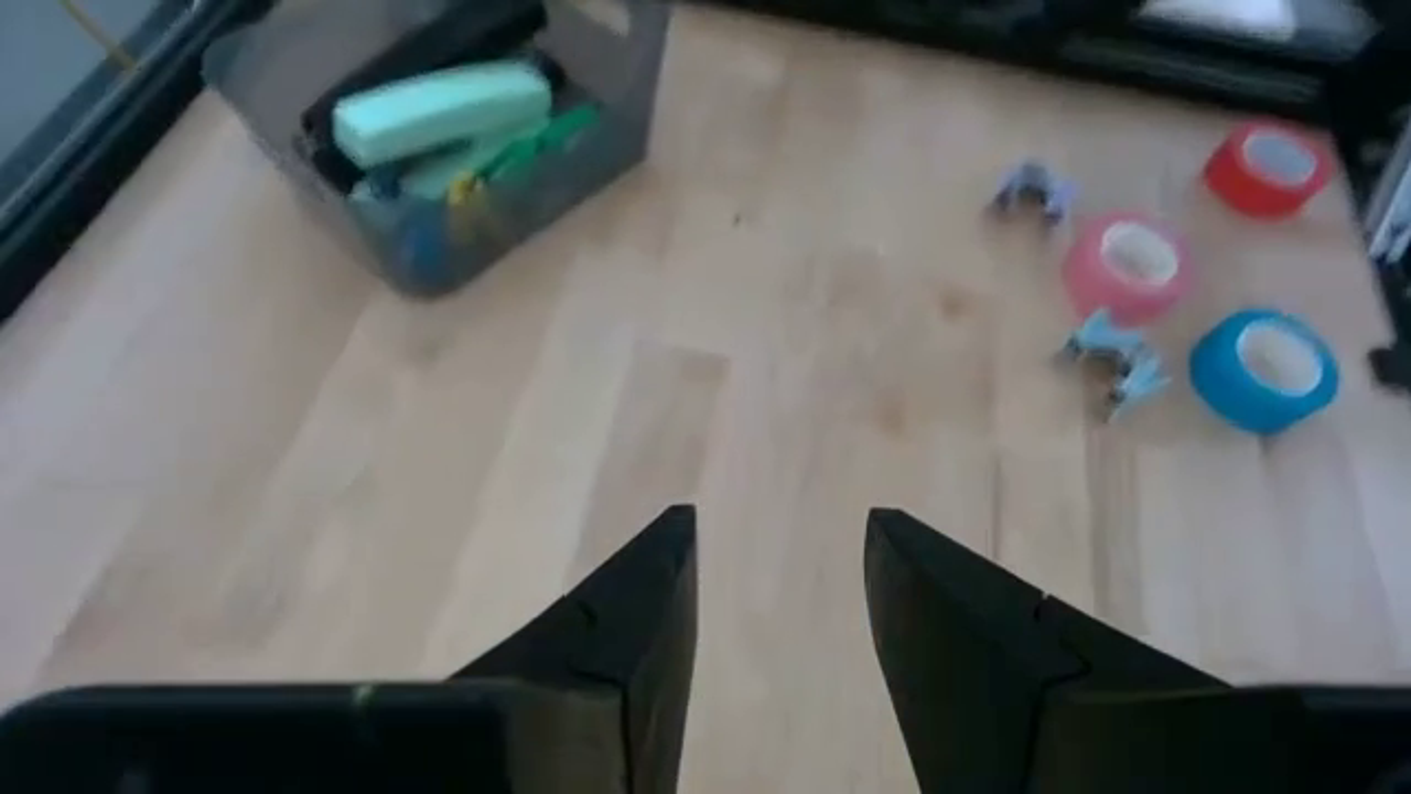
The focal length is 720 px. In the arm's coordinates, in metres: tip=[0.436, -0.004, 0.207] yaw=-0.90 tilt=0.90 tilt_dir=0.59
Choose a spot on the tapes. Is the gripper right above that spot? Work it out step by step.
Tapes: pixel (1129, 261)
Spot straight below the gripper: (687, 719)
Error right in the image ≈ 0.239 m
Error up in the image ≈ 0.233 m
Image right, in the arm's axes = (cos(yaw), sin(yaw)) = (cos(-0.90), sin(-0.90)) = (0.622, -0.783)
Image up, in the arm's axes = (-sin(yaw), cos(yaw)) = (0.783, 0.622)
Move = error right * image right + error up * image up = 0.239 * (0.622, -0.783) + 0.233 * (0.783, 0.622) = (0.331, -0.042) m
Goal = tip + move = (0.436, -0.004) + (0.331, -0.042) = (0.767, -0.046) m
Distance to move = sqrt(0.331^2 + (-0.042)^2) = 0.334 m
Lined up (within 0.02 m)? 0.334 >= 0.02, so no
